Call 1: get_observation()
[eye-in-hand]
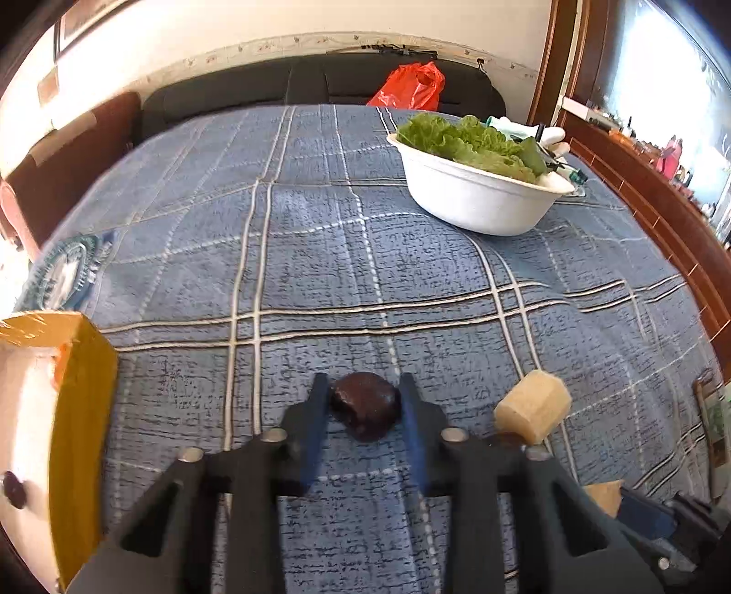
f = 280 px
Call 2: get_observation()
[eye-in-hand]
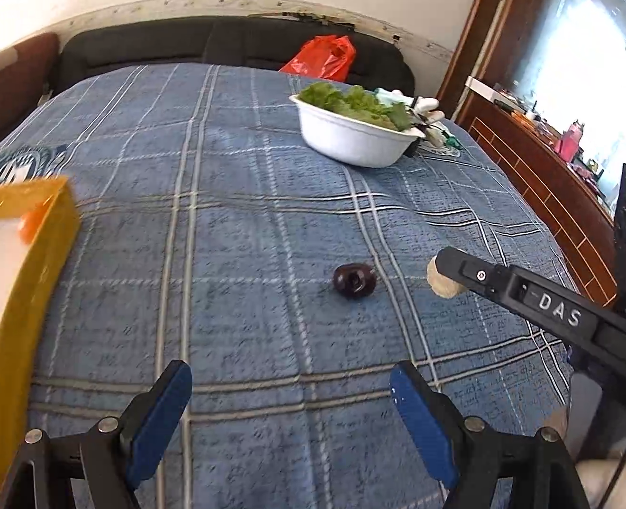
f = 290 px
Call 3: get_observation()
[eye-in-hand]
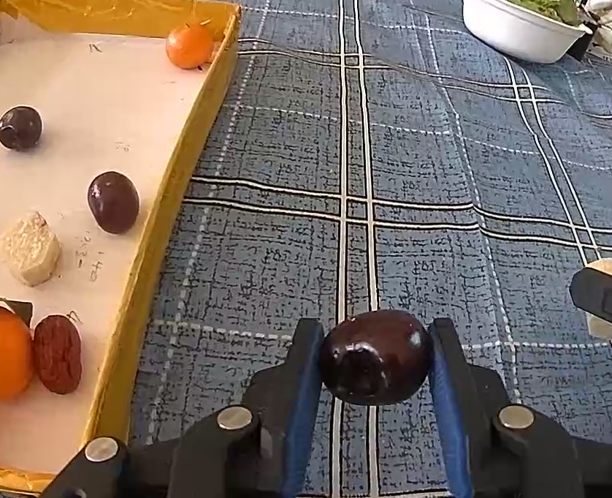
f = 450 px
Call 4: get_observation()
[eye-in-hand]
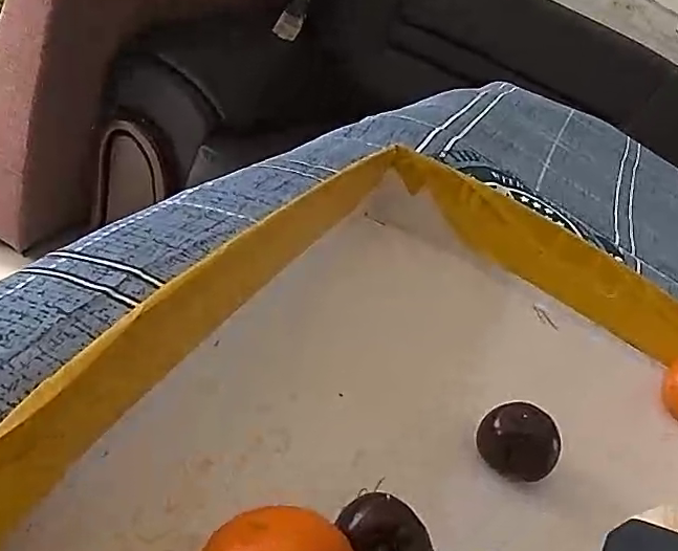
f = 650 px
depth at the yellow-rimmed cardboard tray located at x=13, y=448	4.8 inches.
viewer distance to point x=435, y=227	13.1 inches.
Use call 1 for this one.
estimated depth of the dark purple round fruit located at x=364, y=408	4.0 inches.
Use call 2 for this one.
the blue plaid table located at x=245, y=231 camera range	8.3 inches.
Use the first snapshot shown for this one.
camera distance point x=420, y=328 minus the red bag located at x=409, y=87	-21.0 inches.
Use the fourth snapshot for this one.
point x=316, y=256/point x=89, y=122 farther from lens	Point x=89, y=122.
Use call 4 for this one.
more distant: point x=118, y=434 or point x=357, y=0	Point x=357, y=0.
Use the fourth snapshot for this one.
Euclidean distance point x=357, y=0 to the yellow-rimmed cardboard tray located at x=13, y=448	64.0 inches.
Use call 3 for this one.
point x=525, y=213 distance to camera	10.2 inches.
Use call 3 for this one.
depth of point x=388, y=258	8.9 inches.
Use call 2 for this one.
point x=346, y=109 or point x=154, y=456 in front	Point x=154, y=456.
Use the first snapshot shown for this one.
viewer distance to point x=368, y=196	8.5 inches.
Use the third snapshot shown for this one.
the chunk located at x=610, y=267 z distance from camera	6.6 inches.
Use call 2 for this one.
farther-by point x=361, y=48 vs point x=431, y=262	38.5 inches.
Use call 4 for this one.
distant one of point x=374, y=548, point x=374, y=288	Point x=374, y=288.
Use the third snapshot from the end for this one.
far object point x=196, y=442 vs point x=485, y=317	Point x=485, y=317.
